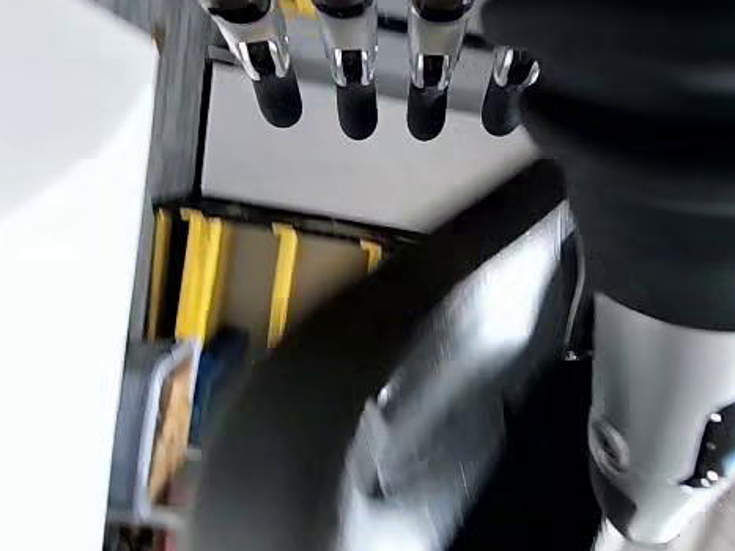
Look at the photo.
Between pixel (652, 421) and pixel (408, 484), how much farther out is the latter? About 2.2 in
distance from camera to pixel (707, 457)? About 2.8 in
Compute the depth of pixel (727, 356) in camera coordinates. About 2.3 in
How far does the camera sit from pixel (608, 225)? About 2.4 in
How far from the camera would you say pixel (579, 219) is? About 2.5 in
